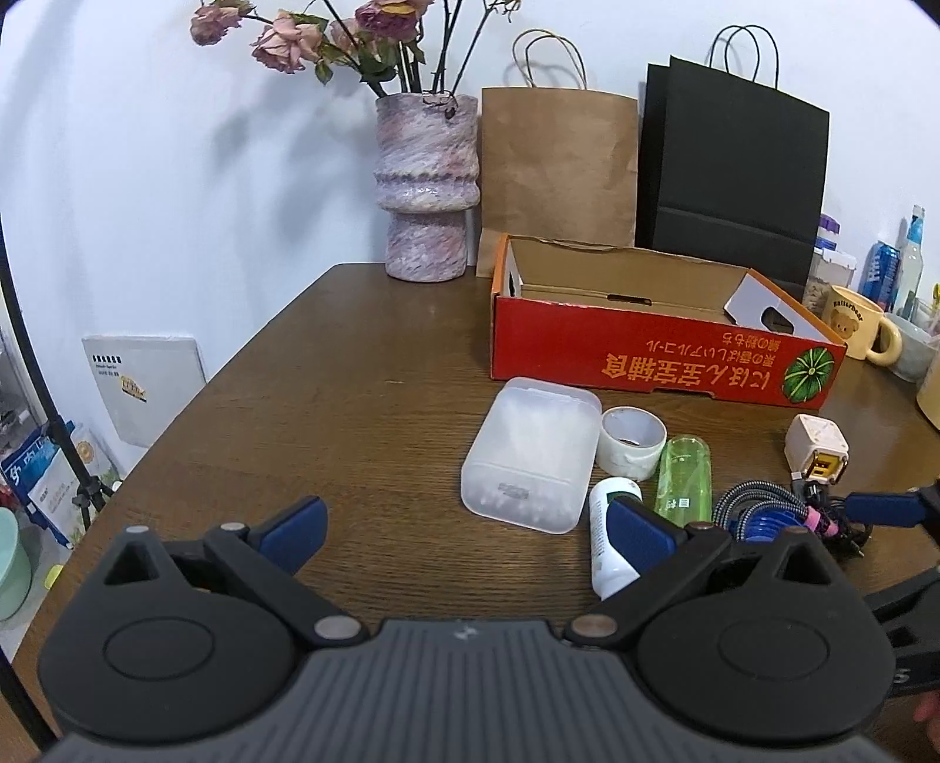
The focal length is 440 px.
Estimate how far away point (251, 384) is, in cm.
33.6
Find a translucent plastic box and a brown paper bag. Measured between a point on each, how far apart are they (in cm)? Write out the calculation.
Translucent plastic box: at (530, 459), depth ≈ 21.3 cm
Brown paper bag: at (556, 149), depth ≈ 48.4 cm
Difference in the image plane ≈ 34.8 cm
Depth difference = 48.4 - 21.3 = 27.1 cm
Straight-line distance = sqrt(difference in the image plane^2 + depth difference^2) = sqrt(34.8^2 + 27.1^2) = 44.1 cm
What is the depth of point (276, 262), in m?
0.663
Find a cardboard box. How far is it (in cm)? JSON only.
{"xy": [624, 318], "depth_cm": 30.1}
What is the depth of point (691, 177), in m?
0.436
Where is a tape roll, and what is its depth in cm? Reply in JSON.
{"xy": [634, 449], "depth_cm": 24.2}
